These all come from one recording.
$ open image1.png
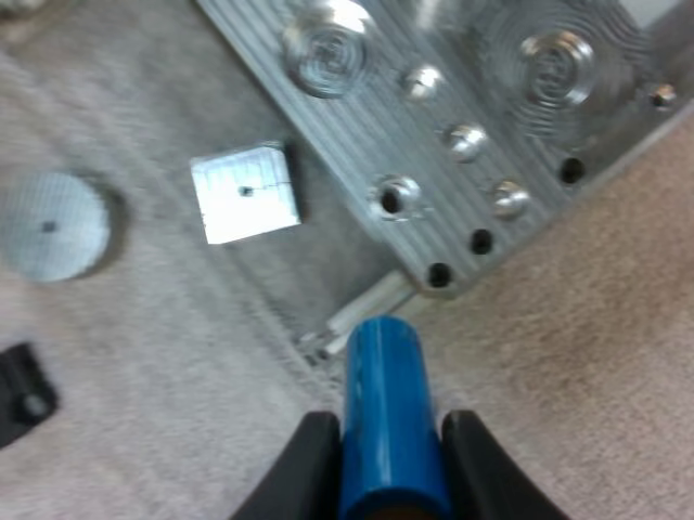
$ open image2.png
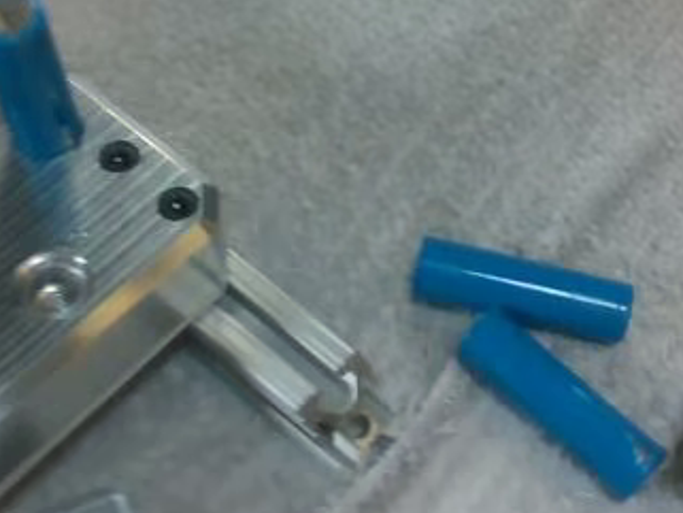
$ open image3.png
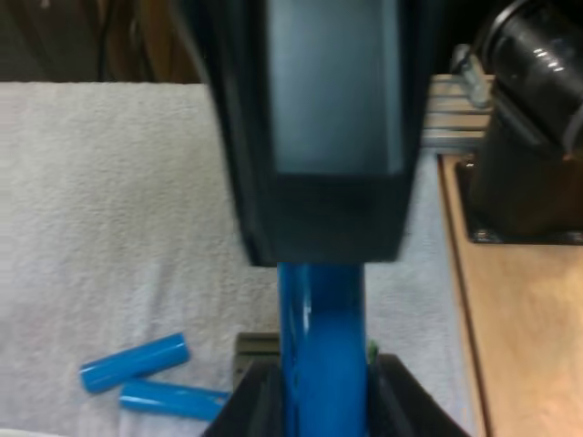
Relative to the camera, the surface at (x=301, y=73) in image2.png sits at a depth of 43 cm.
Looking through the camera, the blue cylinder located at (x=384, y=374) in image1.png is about 12 cm away.
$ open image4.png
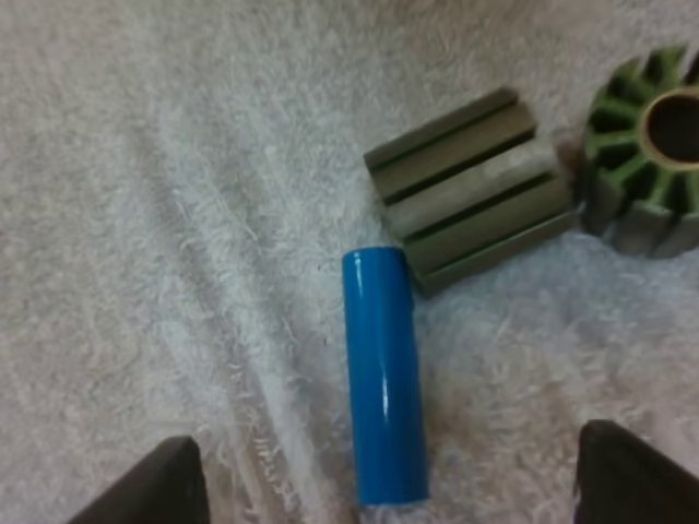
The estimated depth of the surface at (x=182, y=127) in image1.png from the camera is 33 cm.
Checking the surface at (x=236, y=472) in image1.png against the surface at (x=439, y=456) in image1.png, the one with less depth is the surface at (x=439, y=456) in image1.png.
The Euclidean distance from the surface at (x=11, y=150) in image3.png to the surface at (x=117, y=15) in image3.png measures 72 cm.
